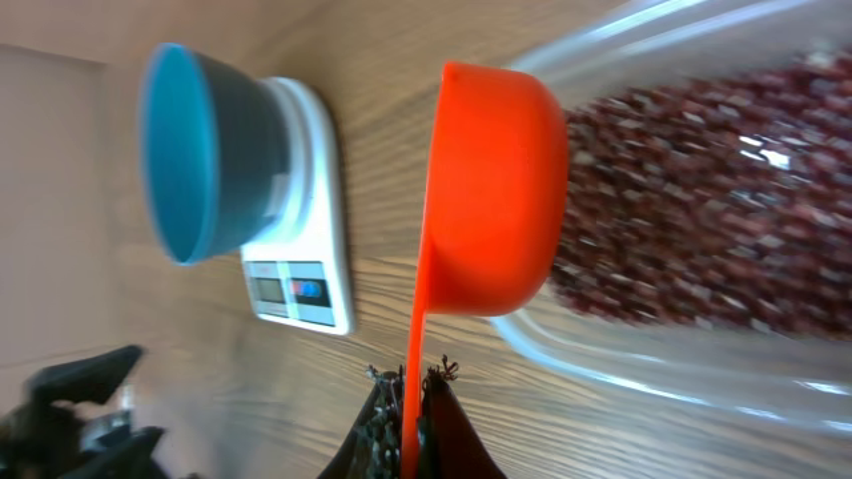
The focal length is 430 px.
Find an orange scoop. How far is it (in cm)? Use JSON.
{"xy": [498, 160], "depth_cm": 9.7}
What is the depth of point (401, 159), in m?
0.303
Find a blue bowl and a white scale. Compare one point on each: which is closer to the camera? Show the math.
Blue bowl: pixel (214, 152), depth ≈ 27.1 cm
White scale: pixel (294, 254), depth ≈ 36.9 cm
Compare the depths: 27.1 < 36.9
Answer: blue bowl
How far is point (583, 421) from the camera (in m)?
0.224
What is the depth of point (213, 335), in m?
0.577
